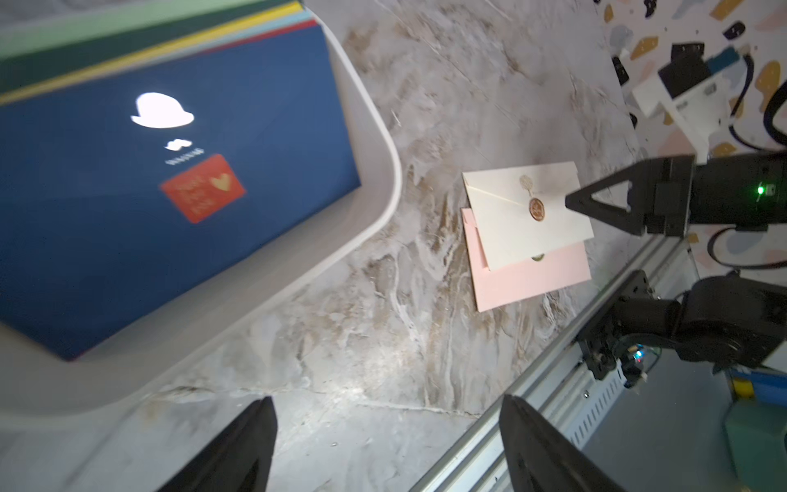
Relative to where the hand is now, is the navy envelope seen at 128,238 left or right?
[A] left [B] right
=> A
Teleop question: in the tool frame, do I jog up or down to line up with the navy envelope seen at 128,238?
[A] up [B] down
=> A
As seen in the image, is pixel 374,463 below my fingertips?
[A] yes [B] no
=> A
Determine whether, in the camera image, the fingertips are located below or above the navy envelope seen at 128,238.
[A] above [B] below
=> B
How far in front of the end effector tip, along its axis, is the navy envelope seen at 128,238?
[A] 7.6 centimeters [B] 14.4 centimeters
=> A
